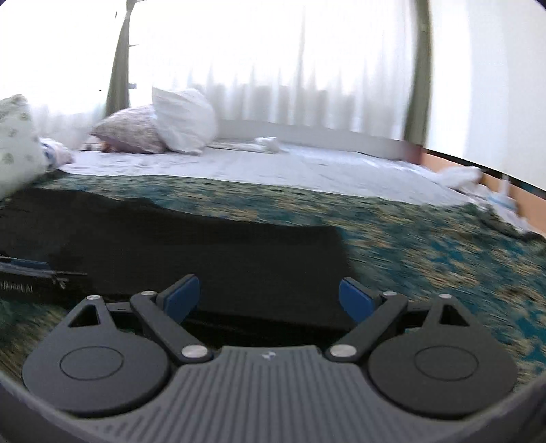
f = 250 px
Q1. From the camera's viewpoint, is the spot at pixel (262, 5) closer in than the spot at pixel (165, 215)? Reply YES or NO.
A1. NO

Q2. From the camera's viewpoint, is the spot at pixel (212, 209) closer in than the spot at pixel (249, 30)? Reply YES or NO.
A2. YES

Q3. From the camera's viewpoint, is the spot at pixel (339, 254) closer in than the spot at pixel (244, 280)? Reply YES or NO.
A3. NO

